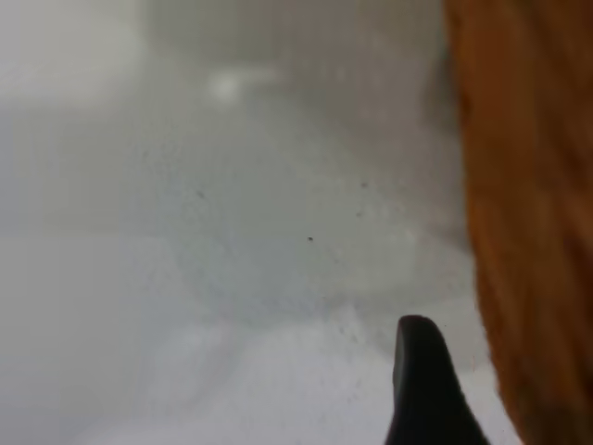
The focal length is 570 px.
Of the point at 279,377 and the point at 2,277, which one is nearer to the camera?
the point at 2,277

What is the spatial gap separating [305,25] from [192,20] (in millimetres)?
32

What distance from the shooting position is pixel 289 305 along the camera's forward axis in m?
0.19

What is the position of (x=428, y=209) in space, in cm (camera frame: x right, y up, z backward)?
(4.3, 0.7, -19.3)

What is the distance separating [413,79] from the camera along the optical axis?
17.7 cm

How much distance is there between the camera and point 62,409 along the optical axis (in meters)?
0.19

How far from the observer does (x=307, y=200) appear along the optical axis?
18.2 centimetres

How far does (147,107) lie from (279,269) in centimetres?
6.5

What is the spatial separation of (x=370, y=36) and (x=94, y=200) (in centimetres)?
9.5

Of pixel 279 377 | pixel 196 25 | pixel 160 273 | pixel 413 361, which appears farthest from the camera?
pixel 279 377

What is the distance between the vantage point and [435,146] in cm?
18.6

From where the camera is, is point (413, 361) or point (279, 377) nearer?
point (413, 361)

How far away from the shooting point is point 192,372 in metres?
0.19

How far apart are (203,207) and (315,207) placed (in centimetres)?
3.6

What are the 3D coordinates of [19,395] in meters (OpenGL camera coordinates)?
(-0.090, -0.053, -0.183)

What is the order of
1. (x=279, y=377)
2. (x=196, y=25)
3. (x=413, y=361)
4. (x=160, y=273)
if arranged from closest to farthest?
1. (x=413, y=361)
2. (x=196, y=25)
3. (x=160, y=273)
4. (x=279, y=377)

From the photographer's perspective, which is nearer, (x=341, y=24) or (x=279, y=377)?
(x=341, y=24)

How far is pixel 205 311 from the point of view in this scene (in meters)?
0.19

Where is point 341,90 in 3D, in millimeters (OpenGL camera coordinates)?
(12, 42, -173)

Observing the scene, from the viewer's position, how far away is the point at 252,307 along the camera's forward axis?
0.19 metres

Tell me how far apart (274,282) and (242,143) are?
0.157 ft

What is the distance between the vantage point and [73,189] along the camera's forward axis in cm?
16.6

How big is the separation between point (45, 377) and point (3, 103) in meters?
0.09
